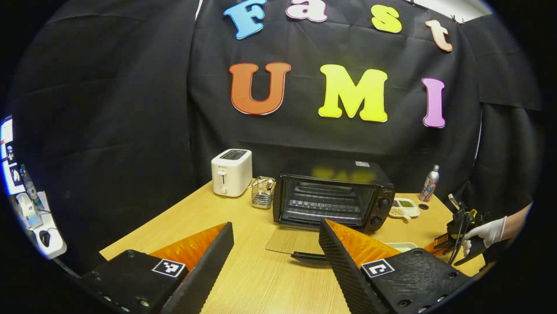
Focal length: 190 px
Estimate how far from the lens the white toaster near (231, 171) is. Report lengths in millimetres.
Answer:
640 mm
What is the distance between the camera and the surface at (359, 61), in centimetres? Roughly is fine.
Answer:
69 cm
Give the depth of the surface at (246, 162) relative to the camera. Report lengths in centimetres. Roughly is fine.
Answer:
73 cm
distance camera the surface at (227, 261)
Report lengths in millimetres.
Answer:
362 mm
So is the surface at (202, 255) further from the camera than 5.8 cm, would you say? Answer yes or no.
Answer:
yes
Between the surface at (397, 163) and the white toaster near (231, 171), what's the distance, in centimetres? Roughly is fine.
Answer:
75 cm
